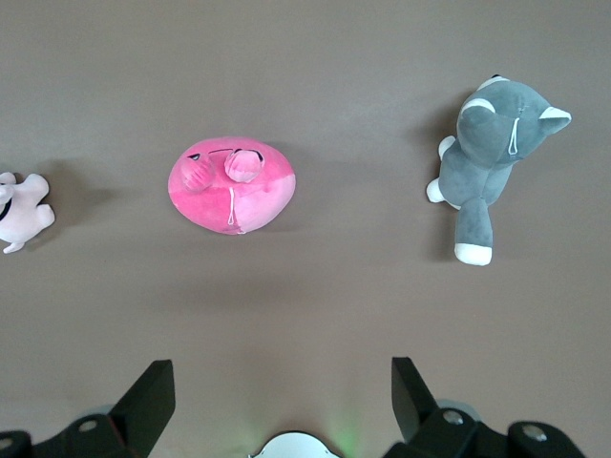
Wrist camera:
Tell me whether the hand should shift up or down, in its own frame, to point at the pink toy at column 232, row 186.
up
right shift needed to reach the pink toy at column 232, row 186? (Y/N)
N
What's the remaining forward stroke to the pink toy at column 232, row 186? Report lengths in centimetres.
34.5
